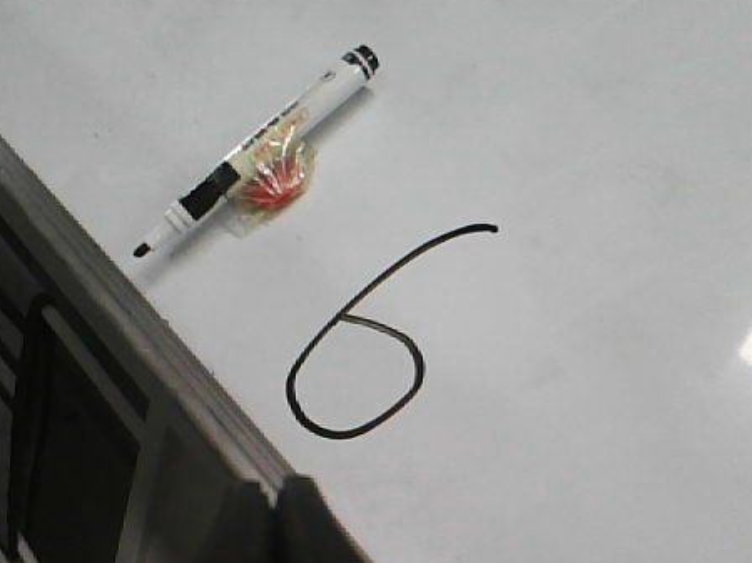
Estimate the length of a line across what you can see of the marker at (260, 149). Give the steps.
Physical span ≈ 14.6 cm
Edges: (136, 256), (373, 53)
Apparent span = √((373 − 136)² + (256 − 53)²) = 312 px
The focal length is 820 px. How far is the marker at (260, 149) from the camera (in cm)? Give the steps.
Depth = focal length × physical span / apparent span = 820 × 14.6 / 312 = 38.4 cm
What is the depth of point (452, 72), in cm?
36.8
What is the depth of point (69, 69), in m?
0.466
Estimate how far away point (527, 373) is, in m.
0.300
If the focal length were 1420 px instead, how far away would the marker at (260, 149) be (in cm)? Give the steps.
Depth = focal length × physical span / apparent span = 1420 × 14.6 / 312 = 66.4 cm
